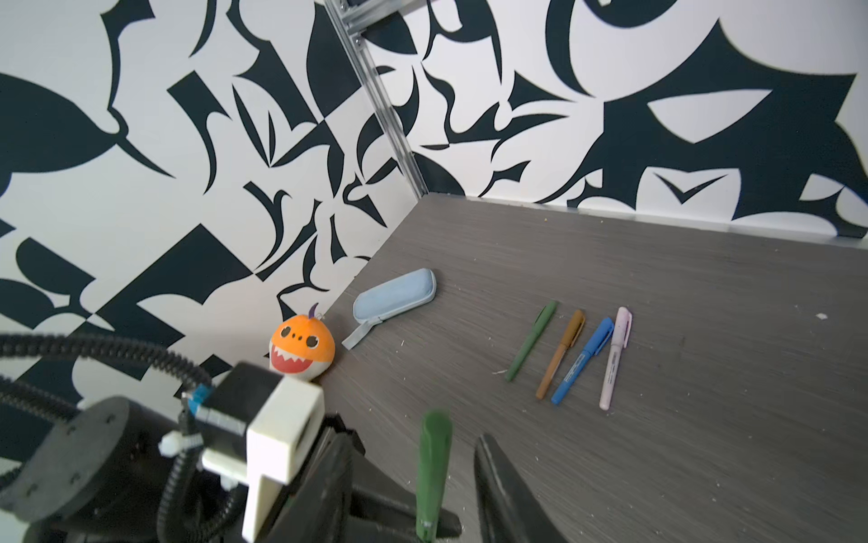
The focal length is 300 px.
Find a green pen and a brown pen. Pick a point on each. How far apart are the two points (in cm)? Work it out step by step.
Green pen: at (549, 308), depth ≈ 47.9 cm
Brown pen: at (577, 323), depth ≈ 44.3 cm
Offset in the image plane ≈ 2.9 cm
Depth offset = 47.9 − 44.3 = 3.6 cm
Straight-line distance = √(offset in the image plane² + depth offset²) = √(2.9² + 3.6²) = 4.6 cm
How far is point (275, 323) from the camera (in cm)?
71.4
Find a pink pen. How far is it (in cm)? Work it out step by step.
Pixel: (625, 317)
Opposite edges: (603, 410), (626, 308)
Size in pixels = √((626 − 603)² + (410 − 308)²) = 105 px
Real size ≈ 13.7 cm
Depth = focal length × real size / size in pixels = 300 × 13.7 / 105 = 39.1 cm
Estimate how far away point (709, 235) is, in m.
0.450
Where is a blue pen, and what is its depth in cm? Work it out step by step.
Pixel: (601, 336)
Opposite edges: (554, 403), (611, 321)
Size in pixels = √((611 − 554)² + (403 − 321)²) = 100 px
Real size ≈ 13.5 cm
Depth = focal length × real size / size in pixels = 300 × 13.5 / 100 = 40.5 cm
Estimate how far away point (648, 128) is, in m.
0.449
